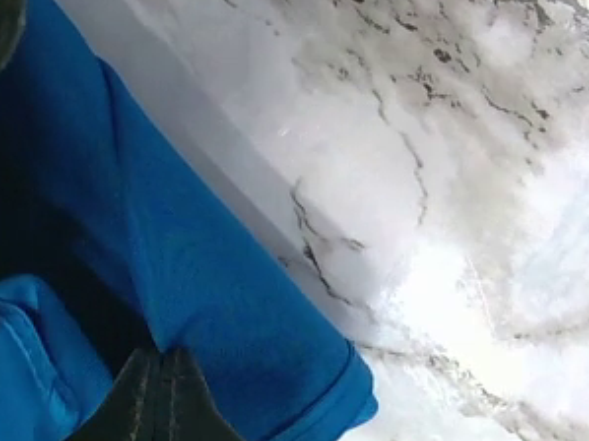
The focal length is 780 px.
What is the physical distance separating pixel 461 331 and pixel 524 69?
5.7cm

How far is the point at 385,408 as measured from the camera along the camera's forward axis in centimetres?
18.4

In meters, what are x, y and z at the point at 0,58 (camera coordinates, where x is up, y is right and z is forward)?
(0.013, -0.024, 0.061)

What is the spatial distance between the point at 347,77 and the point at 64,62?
56mm

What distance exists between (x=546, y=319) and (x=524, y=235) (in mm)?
20

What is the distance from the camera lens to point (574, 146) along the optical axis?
0.156 meters

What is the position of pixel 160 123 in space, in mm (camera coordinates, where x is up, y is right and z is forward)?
(21, -29, 166)

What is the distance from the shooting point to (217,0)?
155 mm

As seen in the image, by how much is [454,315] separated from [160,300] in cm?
6.8

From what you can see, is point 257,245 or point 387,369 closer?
point 257,245

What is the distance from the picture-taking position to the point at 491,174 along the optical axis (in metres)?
0.160

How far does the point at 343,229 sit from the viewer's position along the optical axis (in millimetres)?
169

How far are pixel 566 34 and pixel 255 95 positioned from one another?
59mm

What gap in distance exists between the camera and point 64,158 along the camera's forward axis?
15.6cm

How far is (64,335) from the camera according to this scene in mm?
159

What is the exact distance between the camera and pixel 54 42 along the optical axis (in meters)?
0.149

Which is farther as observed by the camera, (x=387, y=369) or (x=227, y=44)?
(x=387, y=369)

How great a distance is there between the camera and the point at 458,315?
17.3 centimetres

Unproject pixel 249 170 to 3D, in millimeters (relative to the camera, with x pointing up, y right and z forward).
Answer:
(11, -10, 167)

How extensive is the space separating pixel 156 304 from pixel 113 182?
0.099 ft
